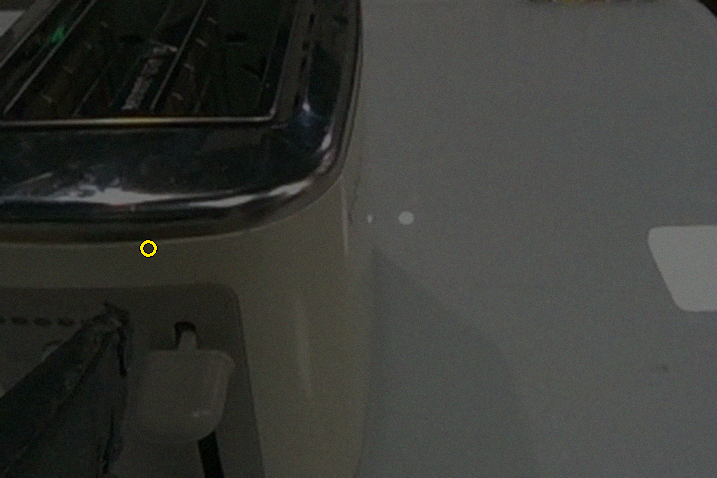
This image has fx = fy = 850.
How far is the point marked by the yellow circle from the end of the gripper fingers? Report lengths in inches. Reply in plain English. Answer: Close to 6.7 inches.
